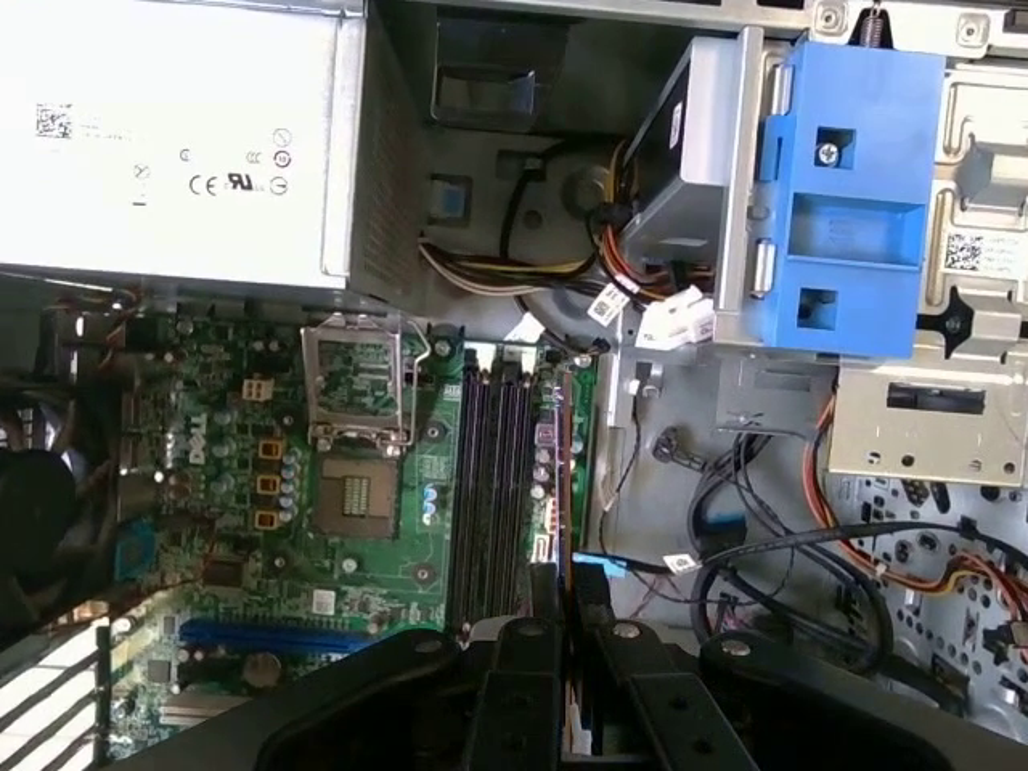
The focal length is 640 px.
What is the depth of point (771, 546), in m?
0.289
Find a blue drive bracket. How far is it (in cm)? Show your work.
Pixel: (847, 159)
Edge pixels: (825, 352), (859, 47)
Apparent size = √((859 − 825)² + (352 − 47)²) = 307 px
Actual size ≈ 8.2 cm
Distance from the camera = focal length × actual size / apparent size = 640 × 8.2 / 307 = 17.1 cm
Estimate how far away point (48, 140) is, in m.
0.179
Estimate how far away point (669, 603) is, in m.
0.345
